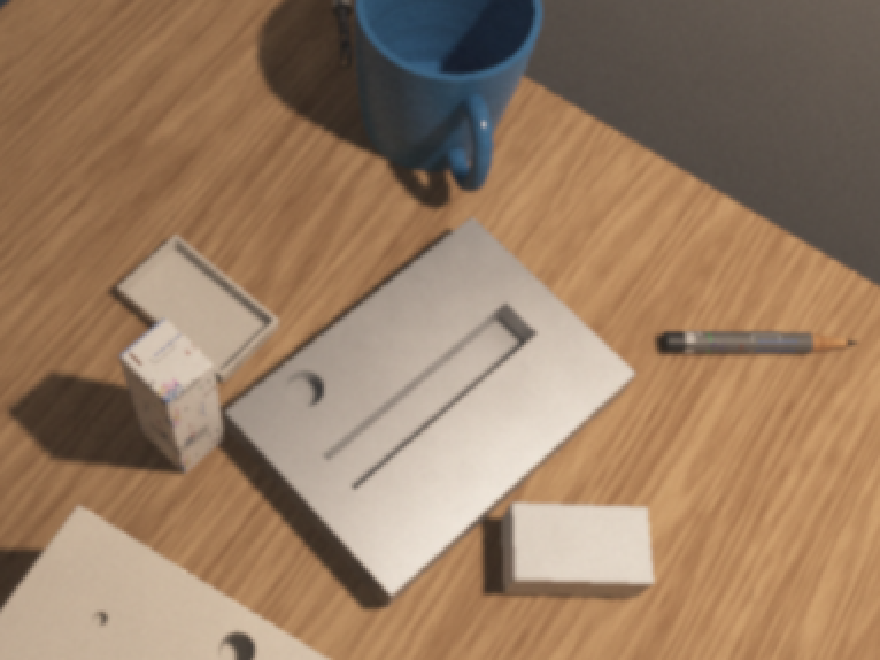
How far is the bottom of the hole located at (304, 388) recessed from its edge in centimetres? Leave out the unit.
0.9
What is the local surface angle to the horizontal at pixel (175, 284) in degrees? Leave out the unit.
0
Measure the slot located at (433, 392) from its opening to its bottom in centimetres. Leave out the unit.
1.7
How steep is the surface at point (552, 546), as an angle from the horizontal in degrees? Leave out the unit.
0
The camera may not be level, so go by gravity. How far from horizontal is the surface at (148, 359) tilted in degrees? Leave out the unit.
1
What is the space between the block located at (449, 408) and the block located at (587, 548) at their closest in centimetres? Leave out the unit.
0.5
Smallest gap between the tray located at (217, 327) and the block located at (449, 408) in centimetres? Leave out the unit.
1.9
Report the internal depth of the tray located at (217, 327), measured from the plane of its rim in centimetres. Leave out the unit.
0.8
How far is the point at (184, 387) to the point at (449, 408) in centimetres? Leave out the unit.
14.3
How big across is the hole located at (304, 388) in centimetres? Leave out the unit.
1.8
